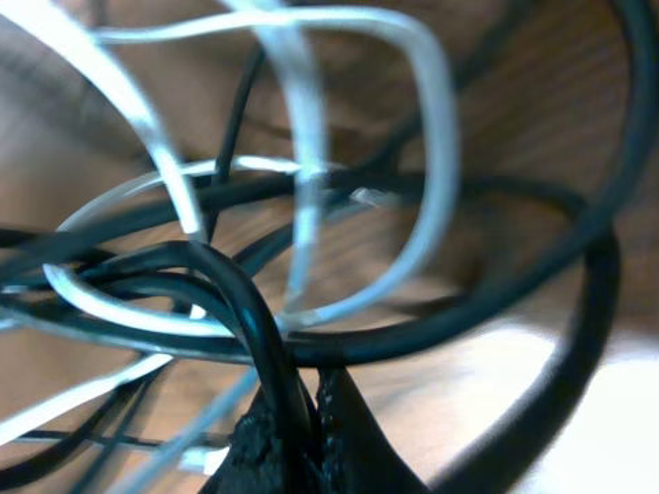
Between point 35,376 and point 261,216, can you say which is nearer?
point 261,216

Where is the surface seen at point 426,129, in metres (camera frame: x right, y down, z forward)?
(0.025, -0.031, 0.119)

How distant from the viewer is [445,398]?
130mm

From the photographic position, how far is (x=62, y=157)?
228mm

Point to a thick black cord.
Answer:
(218, 276)

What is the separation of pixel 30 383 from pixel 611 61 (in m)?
0.388

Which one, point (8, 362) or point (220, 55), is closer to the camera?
point (220, 55)

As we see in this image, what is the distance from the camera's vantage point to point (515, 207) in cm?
11.1

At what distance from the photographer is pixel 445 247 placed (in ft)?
0.400

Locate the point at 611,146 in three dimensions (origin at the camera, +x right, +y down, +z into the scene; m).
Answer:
(0.059, -0.021, 0.098)

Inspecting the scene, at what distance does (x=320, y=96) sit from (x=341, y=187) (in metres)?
0.028

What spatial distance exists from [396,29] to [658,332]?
0.094 m

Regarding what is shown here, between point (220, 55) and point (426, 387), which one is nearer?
point (426, 387)

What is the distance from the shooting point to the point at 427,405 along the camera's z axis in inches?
5.25

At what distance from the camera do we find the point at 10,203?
10.99 inches

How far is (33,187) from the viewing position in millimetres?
255

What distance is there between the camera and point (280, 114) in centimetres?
14.4

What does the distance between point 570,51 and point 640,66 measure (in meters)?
0.013
